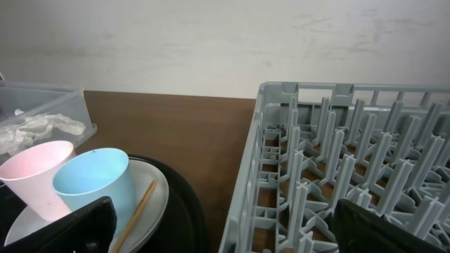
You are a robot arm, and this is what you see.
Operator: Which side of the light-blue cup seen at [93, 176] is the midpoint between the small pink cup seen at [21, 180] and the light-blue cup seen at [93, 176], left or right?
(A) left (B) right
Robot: A
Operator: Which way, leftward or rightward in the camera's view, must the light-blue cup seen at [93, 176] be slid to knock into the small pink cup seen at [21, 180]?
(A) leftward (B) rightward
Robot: A
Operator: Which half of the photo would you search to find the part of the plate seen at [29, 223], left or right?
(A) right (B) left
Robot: B
